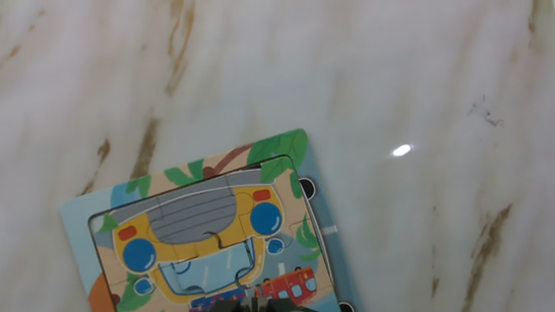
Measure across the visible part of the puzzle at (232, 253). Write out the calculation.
Physical size ≈ 14.5 cm
Edge pixels: (90, 298), (333, 222)
Size in pixels = sqrt((333 - 90)^2 + (298 - 222)^2) = 255 px
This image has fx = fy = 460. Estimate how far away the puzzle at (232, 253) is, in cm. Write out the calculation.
Distance = focal length * physical size / size in pixels = 460 * 14.5 / 255 = 26.2 cm
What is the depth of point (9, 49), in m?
0.262
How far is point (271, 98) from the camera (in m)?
0.271
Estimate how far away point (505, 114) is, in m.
0.280
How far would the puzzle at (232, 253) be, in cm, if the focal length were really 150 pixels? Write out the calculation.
Distance = focal length * physical size / size in pixels = 150 * 14.5 / 255 = 8.5 cm
